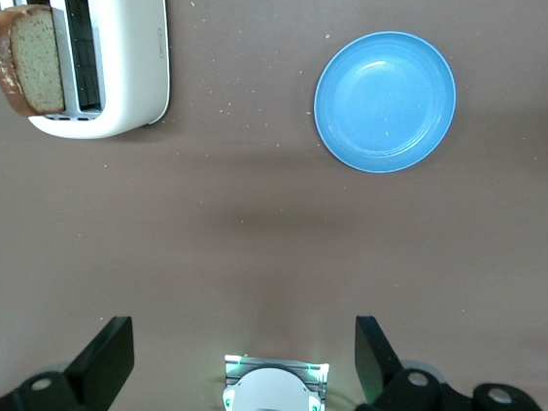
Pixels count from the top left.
**Question:** If the photo were mistakenly rotated 180 degrees and then flipped left-to-right, which side of centre would the bread near <20, 31> be on, left or right?
1) right
2) left
**Answer:** 2

**Question:** Which image half, left or right, should the arm drop a lid in so it shares a side with the bread near <20, 31>?
1) right
2) left
**Answer:** 2

